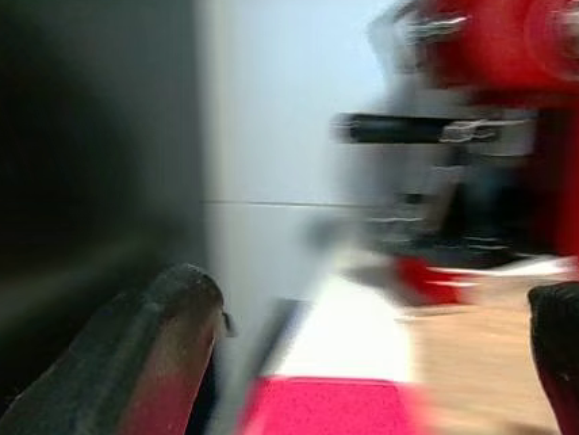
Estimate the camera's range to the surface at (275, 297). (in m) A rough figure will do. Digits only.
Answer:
0.67
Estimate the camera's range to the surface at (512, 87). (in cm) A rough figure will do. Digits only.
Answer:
37
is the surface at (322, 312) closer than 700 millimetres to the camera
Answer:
yes
